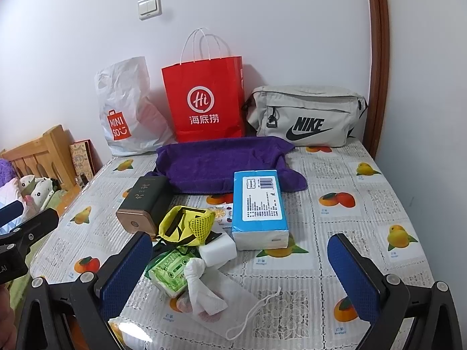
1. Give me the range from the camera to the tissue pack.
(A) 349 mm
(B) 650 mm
A
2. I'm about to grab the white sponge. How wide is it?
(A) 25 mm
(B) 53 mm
B
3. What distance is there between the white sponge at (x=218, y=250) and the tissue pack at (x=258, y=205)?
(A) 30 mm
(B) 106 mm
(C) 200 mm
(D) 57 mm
B
